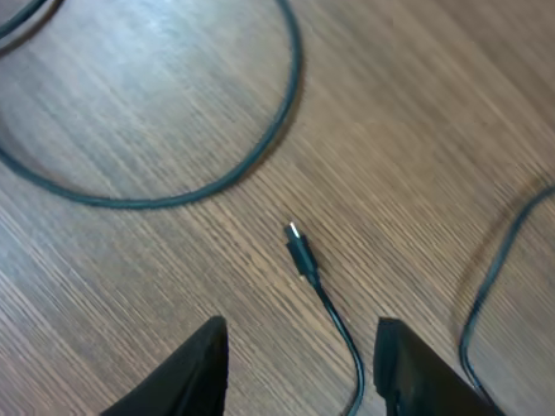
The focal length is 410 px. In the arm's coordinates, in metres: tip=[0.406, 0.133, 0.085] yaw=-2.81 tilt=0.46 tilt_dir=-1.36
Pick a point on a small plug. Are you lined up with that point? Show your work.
Small plug: pixel (300, 249)
Going straight down, the gripper lands at: (297, 270)
Offset right in the image ≈ 0.001 m
Offset up in the image ≈ 0.009 m
Image right, in the arm's axes = (cos(yaw), sin(yaw)) = (cos(-2.81), sin(-2.81)) = (-0.946, -0.326)
Image up, in the arm's axes = (-sin(yaw), cos(yaw)) = (0.326, -0.946)
Move = offset right · image right + offset up · image up = 0.001 · (-0.946, -0.326) + 0.009 · (0.326, -0.946) = (0.002, -0.009) m
New position = tip + move = (0.406, 0.133) + (0.002, -0.009) = (0.408, 0.124) m
Length of the move = √(0.002² + (-0.009)²) = 0.009 m
Lined up (within 0.02 m)? 0.009 < 0.02, so yes
